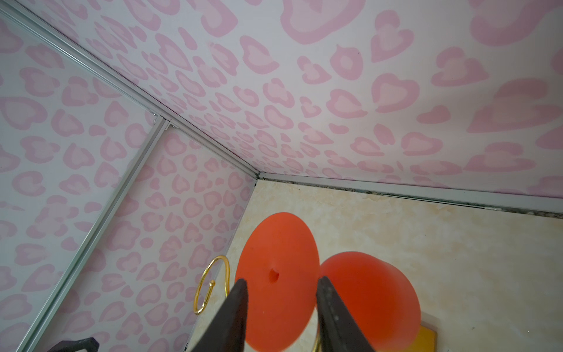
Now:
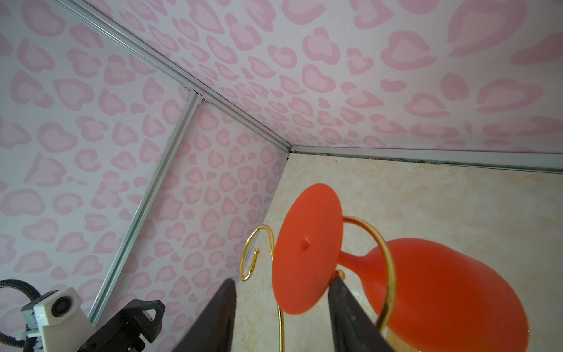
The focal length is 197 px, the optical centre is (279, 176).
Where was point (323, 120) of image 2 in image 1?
[286, 151]
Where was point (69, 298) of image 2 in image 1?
moved
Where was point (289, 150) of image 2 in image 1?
[257, 177]
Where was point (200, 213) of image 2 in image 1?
[160, 241]
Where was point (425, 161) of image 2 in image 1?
[372, 192]
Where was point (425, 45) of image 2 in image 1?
[357, 101]
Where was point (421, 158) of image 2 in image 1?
[369, 189]
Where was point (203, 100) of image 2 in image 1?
[171, 126]
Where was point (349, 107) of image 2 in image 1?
[306, 142]
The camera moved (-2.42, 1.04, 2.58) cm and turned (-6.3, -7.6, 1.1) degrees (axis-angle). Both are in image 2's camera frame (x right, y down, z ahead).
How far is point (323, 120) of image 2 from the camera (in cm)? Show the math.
Match in image 1: (286, 151)
Lens distortion: small
Corrected for the turn = (286, 151) rotated by (6.3, 7.6, -1.1) degrees = (312, 128)
Parallax in x = 312 - 323 = -11 px
Pixels from centre = 312 - 279 = 33 px
Depth = (focal length * move right - pixels from centre * move ahead) / parallax = (197 * (-2.42) - 33 * 2.58) / (-11) = (-476.74 - 85.14) / (-11) = -561.88 / (-11) = 51.1 cm
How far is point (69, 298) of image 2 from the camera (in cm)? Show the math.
Match in image 1: it moved, so can't triangulate
Depth by eye ≈ 26.1 cm
